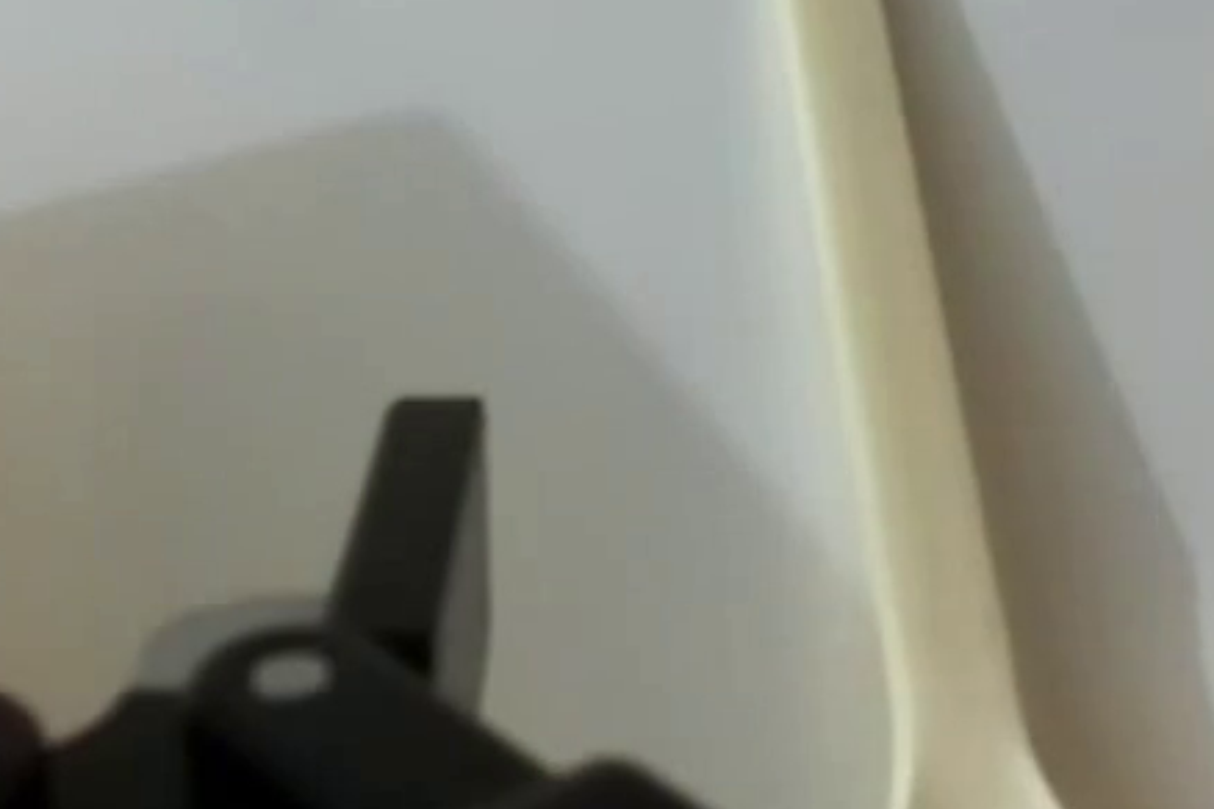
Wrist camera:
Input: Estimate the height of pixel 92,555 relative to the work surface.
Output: 0 cm
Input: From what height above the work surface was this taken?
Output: 21 cm
